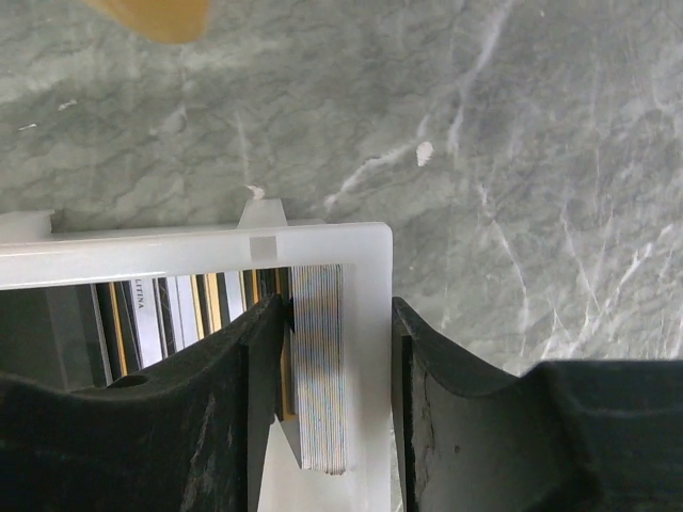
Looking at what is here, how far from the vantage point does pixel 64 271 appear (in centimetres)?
11.0

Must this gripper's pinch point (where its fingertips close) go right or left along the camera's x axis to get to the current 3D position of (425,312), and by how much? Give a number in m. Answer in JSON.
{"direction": "right", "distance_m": 0.041}

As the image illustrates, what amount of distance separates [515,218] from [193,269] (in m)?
0.159

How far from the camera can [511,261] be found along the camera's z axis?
0.701 ft

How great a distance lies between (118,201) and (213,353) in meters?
0.111

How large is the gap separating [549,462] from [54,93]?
0.195 m

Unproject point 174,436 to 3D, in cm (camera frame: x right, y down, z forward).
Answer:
(-2.7, 2.9, 6.5)

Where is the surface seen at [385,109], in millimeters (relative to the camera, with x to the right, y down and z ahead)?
(16, -63, 184)

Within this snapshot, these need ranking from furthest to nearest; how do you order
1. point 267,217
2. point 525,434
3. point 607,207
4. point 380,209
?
point 607,207 > point 380,209 > point 267,217 > point 525,434

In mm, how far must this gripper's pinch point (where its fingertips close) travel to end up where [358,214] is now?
56

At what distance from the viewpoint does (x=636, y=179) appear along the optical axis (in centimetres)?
21.6

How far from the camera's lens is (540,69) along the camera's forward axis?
0.193 metres

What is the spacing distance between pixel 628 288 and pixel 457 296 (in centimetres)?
10.3

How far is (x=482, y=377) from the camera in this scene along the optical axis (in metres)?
0.074

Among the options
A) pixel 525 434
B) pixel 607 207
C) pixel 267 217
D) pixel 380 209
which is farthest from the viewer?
pixel 607 207

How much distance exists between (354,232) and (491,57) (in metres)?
0.122

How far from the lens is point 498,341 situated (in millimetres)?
224

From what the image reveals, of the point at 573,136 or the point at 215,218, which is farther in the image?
the point at 573,136

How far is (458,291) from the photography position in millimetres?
212

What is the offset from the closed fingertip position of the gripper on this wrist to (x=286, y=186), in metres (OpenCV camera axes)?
(-0.024, -0.046, 0.034)

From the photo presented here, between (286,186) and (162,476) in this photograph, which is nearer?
(162,476)

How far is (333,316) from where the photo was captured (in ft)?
0.443

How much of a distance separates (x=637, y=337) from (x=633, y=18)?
17.0cm

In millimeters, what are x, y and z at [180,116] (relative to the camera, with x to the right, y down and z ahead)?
(-68, -55, 169)

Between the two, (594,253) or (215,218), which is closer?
(215,218)

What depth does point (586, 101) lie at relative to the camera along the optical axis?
0.659 ft

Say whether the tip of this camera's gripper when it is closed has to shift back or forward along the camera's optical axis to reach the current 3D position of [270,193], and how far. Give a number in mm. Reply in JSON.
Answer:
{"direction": "forward", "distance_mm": 34}
